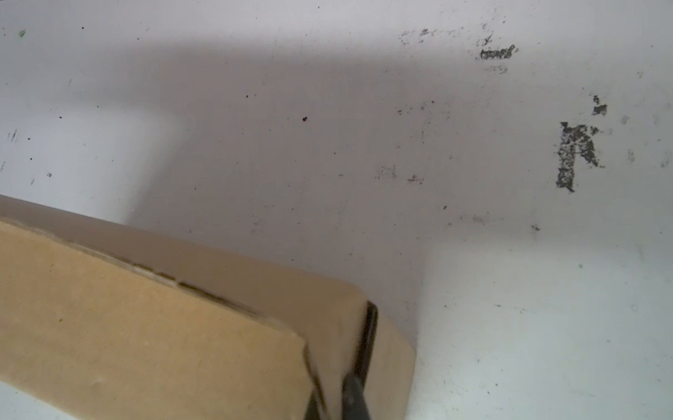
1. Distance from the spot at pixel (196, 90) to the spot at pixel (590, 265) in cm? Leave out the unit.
36.0
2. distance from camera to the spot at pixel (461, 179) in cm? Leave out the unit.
27.1
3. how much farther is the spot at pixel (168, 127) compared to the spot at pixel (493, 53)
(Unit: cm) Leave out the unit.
8.6
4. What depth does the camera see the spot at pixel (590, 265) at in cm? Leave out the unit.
23.3
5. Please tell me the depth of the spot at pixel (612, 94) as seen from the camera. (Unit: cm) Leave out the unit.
25.3
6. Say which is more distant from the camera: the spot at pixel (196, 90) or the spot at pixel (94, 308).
spot at pixel (196, 90)
